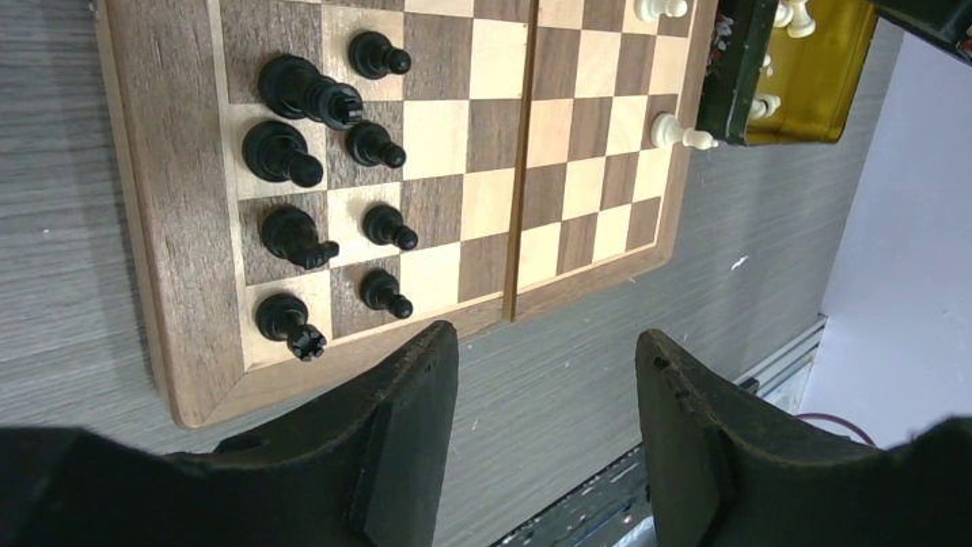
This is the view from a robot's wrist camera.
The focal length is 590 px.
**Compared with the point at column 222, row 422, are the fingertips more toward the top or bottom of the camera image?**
top

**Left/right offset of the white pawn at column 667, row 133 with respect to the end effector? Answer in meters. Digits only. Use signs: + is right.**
0.07

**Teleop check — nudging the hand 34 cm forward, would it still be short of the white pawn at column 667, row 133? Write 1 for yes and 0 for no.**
0

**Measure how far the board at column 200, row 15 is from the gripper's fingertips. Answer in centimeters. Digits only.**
13

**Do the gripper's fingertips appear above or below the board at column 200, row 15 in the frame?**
below

